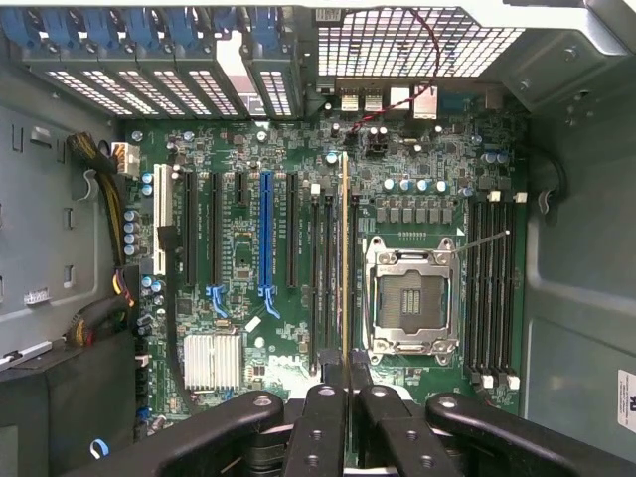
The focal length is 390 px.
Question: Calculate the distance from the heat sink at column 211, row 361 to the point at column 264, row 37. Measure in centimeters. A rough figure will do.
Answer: 24

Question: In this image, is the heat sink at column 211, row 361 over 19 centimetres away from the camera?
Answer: yes

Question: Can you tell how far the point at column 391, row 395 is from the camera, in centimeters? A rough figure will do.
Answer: 11

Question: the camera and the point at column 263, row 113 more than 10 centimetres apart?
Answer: yes

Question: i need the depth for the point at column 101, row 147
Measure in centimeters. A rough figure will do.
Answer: 29

